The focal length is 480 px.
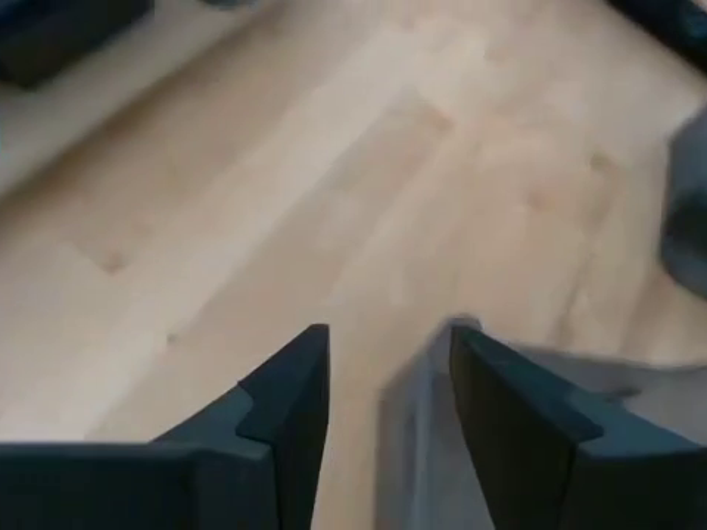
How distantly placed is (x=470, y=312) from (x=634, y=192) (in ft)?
0.65

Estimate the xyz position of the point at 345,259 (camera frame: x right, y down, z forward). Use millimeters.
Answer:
(-5, -3, 291)

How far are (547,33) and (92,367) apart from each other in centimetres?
45.3

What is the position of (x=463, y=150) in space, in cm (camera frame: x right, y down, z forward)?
(8.1, -8.4, 35.3)

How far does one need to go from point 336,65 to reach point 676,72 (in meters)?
0.36

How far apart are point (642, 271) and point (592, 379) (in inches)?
4.28

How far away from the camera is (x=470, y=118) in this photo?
1.210 ft

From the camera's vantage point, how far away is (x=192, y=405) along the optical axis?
0.23 meters

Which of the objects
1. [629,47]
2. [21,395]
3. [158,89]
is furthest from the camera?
[629,47]

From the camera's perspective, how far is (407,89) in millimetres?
362

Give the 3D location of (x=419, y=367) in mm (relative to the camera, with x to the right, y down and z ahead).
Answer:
(38, 59, 277)

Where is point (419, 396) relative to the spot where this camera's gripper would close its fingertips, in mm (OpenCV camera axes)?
(28, 54, 160)

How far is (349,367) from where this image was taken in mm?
266

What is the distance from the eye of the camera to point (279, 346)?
0.852 feet

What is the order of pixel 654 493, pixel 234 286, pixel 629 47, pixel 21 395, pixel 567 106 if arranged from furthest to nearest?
pixel 629 47 > pixel 567 106 > pixel 234 286 > pixel 21 395 > pixel 654 493

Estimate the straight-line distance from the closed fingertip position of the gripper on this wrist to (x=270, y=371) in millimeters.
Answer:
36

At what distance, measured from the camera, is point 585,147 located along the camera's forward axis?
0.39 m

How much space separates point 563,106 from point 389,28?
16.0 cm

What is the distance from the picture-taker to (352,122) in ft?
1.10

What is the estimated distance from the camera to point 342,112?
336mm

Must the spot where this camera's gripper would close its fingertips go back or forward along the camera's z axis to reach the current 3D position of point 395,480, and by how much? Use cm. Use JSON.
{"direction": "forward", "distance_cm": 13.8}

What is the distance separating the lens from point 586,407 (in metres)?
0.07

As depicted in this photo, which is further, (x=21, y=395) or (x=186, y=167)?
(x=186, y=167)

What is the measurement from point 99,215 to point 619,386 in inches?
13.07

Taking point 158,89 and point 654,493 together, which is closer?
point 654,493

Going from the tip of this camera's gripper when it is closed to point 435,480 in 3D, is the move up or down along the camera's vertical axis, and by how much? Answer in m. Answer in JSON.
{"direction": "down", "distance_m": 0.095}

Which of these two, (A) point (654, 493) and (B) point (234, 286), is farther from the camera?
(B) point (234, 286)
